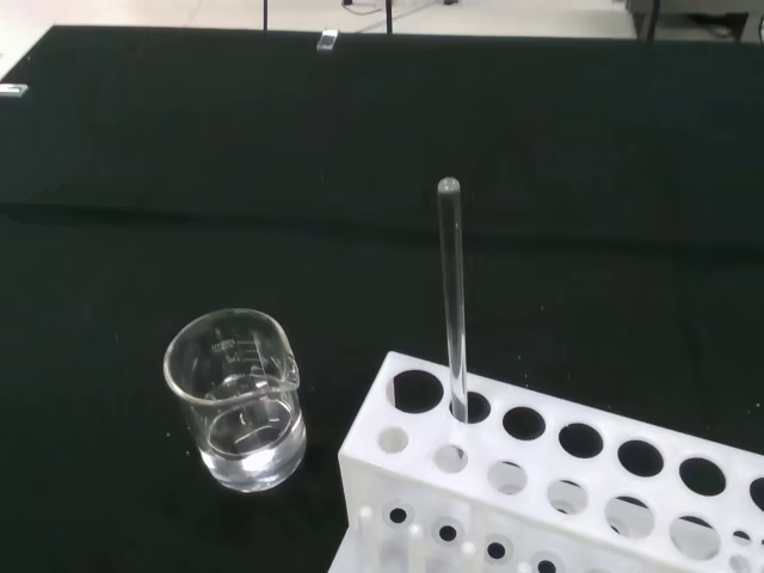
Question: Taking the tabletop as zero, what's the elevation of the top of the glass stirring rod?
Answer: approx. 247 millimetres

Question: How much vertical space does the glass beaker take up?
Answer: approx. 100 millimetres

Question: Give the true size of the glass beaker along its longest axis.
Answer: approx. 113 millimetres

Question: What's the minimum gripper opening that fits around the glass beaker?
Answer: approx. 66 millimetres

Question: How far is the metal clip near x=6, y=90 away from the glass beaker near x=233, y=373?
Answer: approx. 533 millimetres

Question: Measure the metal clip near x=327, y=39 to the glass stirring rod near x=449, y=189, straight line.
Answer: approx. 645 millimetres

